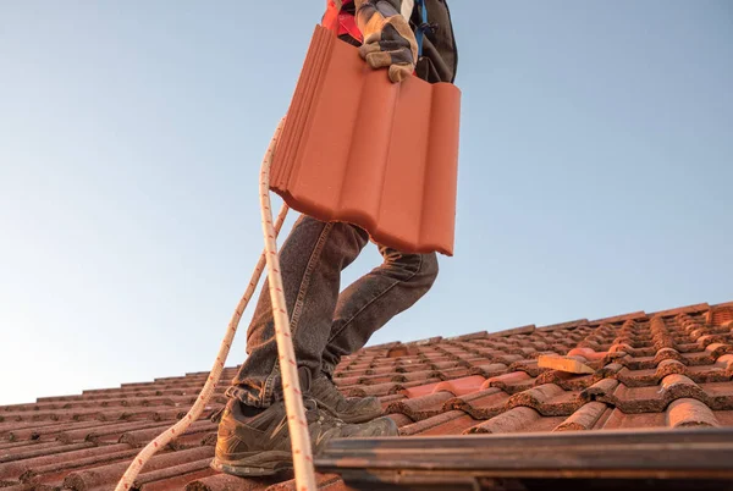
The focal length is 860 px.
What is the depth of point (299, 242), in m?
1.506
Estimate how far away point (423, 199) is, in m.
1.519
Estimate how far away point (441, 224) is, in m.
1.501
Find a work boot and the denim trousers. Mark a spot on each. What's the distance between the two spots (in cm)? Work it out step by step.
Work boot: pixel (273, 436), depth ~ 139.5 cm
Denim trousers: pixel (325, 305), depth ~ 150.2 cm
Offset across the image ~ 22.0 cm
Depth offset = 150.2 - 139.5 = 10.7 cm
Total distance = sqrt(offset across the image**2 + depth offset**2) = sqrt(22.0**2 + 10.7**2) = 24.5 cm
